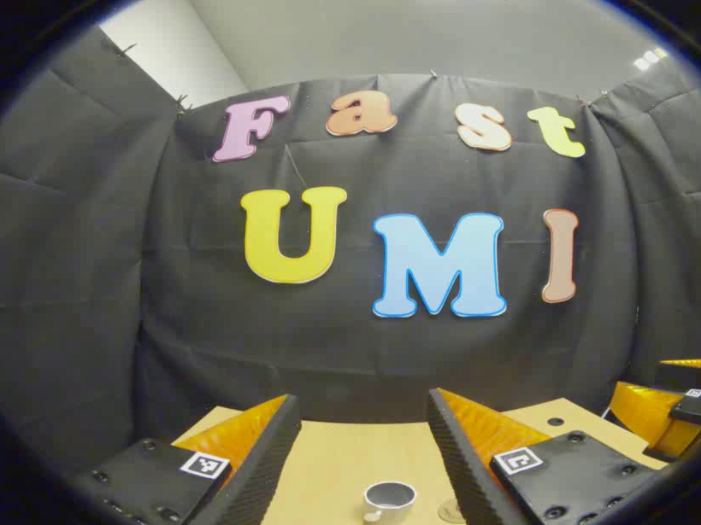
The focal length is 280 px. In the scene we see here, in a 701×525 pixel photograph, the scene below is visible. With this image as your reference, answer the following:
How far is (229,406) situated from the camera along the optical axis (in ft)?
2.442

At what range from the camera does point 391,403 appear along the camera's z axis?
28.73 inches

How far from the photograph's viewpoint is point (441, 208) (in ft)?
2.423

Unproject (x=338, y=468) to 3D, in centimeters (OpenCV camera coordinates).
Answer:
(-2.7, 50.3, 43.0)

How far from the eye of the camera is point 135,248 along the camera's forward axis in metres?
0.757

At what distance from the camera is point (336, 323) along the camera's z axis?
75.4 cm

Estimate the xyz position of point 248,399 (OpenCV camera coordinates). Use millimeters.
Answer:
(-336, 503, 745)

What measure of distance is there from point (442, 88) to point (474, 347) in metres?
1.011

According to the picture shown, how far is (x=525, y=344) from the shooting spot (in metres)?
0.678

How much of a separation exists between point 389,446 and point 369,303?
446 millimetres

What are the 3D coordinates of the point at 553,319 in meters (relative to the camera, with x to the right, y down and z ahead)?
(0.639, 0.199, 0.671)

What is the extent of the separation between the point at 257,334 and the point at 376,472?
54.7cm

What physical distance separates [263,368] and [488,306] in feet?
2.293

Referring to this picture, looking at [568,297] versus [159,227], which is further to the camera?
[159,227]

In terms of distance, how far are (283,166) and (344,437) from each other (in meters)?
0.891

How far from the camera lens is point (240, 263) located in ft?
2.520

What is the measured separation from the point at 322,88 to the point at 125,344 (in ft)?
4.154

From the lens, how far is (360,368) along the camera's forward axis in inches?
29.22

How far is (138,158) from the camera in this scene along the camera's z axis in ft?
2.317
